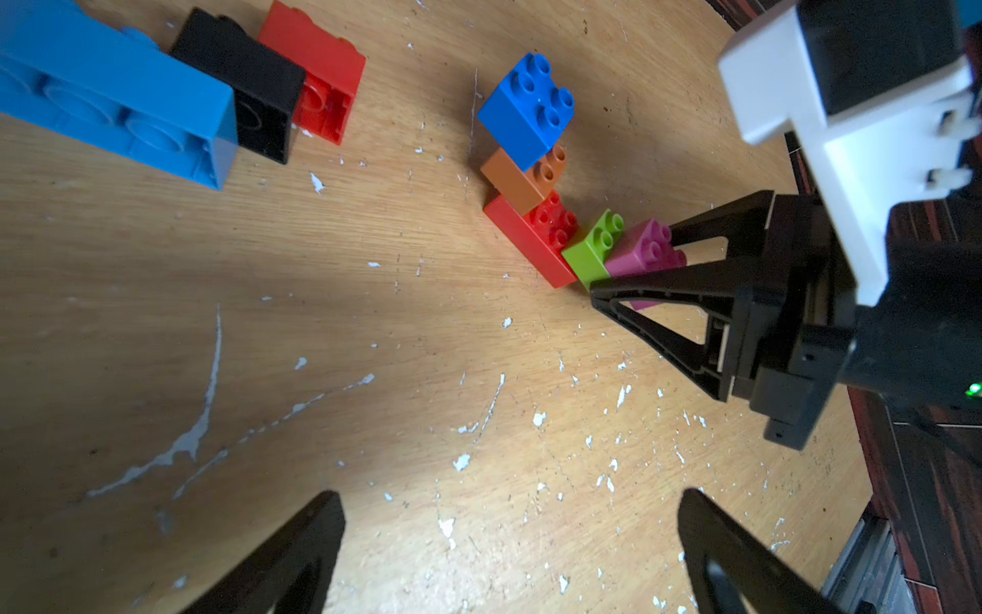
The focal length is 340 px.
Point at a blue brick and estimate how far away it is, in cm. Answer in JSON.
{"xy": [527, 113], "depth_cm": 14.7}
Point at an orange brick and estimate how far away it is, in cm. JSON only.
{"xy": [523, 188], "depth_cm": 17.3}
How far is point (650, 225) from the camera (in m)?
0.176
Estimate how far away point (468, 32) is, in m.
0.215
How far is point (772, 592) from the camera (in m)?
0.062
